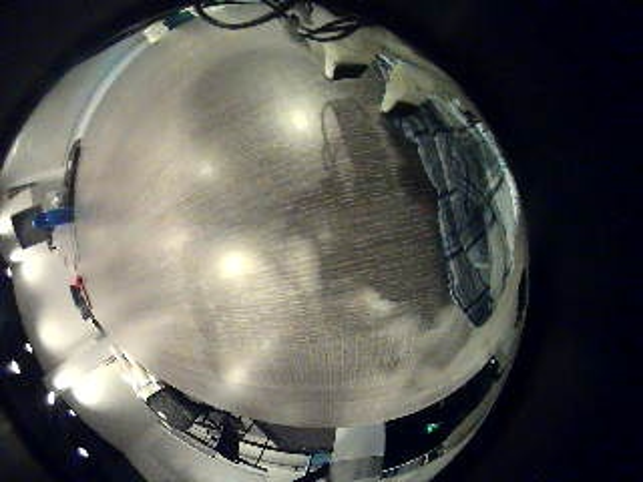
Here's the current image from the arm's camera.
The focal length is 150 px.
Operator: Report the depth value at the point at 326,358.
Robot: 8.7 centimeters
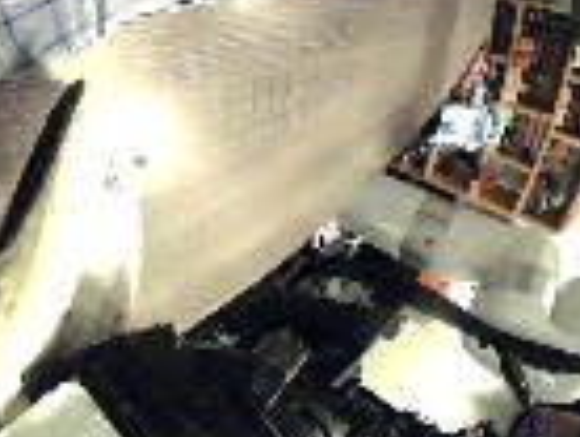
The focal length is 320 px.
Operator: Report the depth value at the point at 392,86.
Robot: 25.4 centimeters
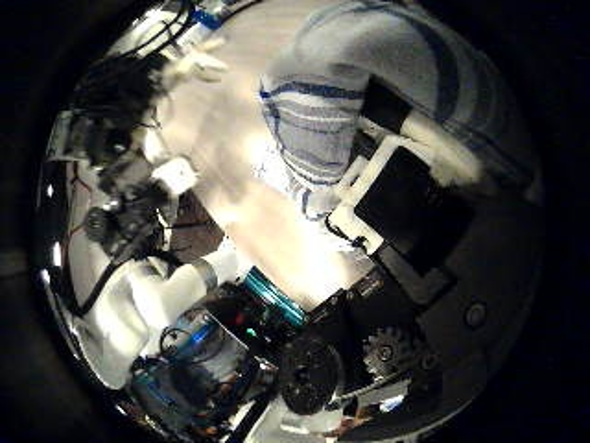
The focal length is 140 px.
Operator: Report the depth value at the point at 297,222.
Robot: 24.9 centimeters
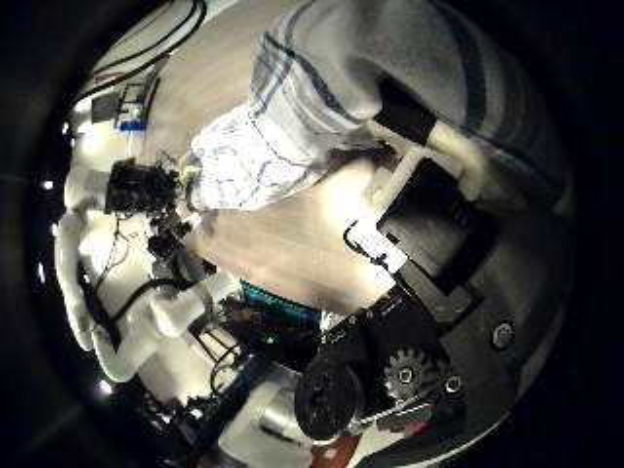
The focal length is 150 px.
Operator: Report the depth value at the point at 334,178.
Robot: 20.5 centimeters
